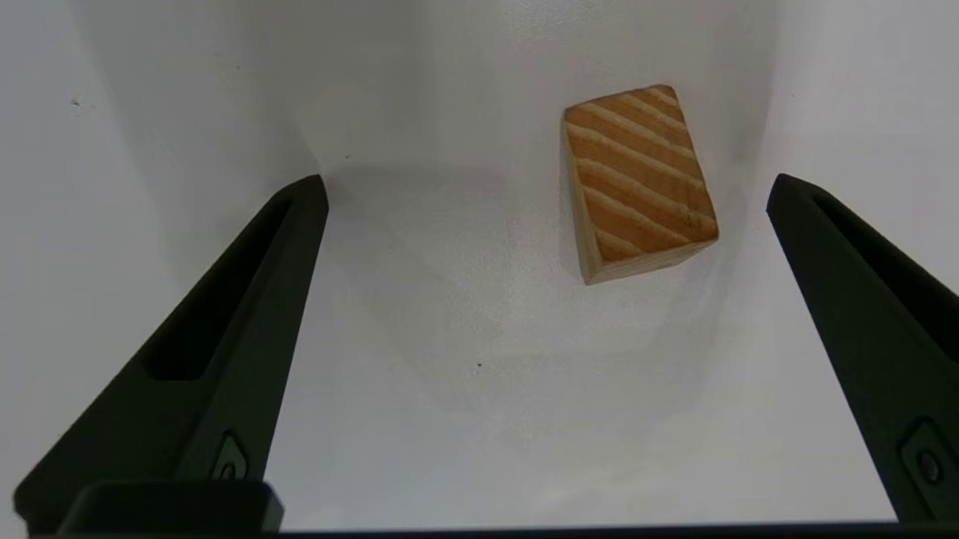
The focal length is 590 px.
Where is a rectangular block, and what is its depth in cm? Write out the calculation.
Location: (644, 213)
Edges: (572, 196), (699, 167)
Span in pixels = √((699 - 572)² + (196 - 167)²) = 130 px
True span ≈ 2.7 cm
Distance = focal length · true span / span in pixels = 590 · 2.7 / 130 = 12.3 cm
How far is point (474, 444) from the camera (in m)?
0.18
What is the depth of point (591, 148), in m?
0.12
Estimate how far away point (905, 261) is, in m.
0.09
